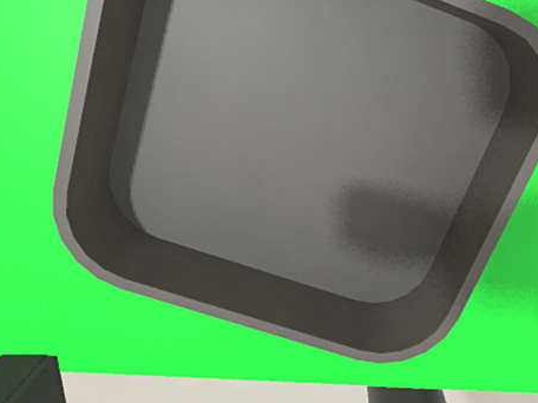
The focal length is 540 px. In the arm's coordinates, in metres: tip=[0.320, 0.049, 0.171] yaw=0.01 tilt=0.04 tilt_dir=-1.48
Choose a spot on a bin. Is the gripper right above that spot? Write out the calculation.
Bin: pixel (299, 138)
Spot straight below the gripper: (330, 142)
Offset right in the image: about -0.016 m
Offset up in the image: about 0.002 m
Image right, in the arm's axes = (cos(yaw), sin(yaw)) = (cos(0.01), sin(0.01)) = (1.000, 0.010)
Image up, in the arm's axes = (-sin(yaw), cos(yaw)) = (-0.010, 1.000)
Move = offset right * image right + offset up * image up = -0.016 * (1.000, 0.010) + 0.002 * (-0.010, 1.000) = (-0.016, 0.002) m
Target = tip + move = (0.320, 0.049) + (-0.016, 0.002) = (0.304, 0.051) m
Length of the move = sqrt((-0.016)^2 + 0.002^2) = 0.016 m
Lined up (within 0.02 m)? 0.016 < 0.02, so yes
